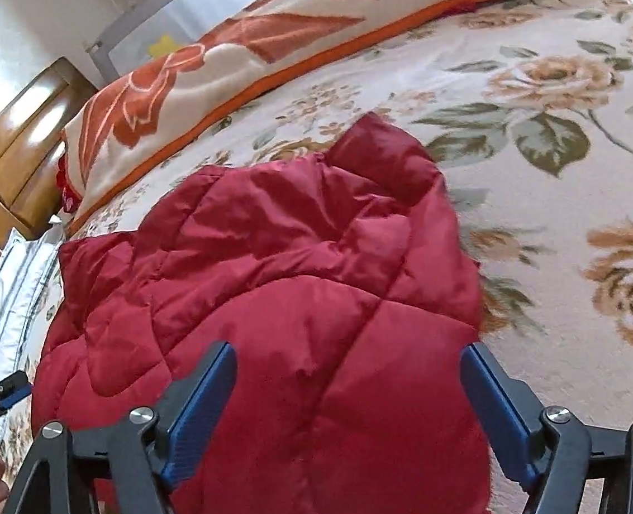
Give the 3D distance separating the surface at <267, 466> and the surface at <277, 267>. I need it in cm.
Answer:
11.4
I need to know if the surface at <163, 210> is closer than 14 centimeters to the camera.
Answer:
No
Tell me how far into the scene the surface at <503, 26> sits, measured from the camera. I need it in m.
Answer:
0.399
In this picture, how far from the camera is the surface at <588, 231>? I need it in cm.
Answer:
18.4
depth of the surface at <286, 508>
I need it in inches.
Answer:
5.1
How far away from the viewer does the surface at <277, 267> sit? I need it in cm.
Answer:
20.7
